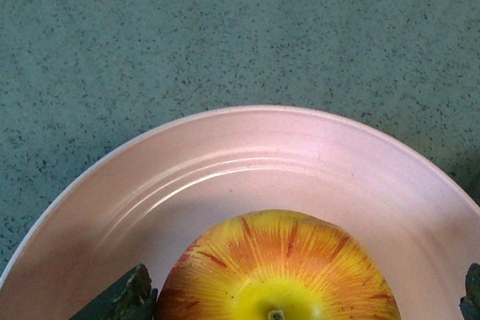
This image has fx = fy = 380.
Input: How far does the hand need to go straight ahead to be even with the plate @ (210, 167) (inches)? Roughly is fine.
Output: 3 inches.
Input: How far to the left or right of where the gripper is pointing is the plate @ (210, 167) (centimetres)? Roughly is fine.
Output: Left: 4 centimetres.
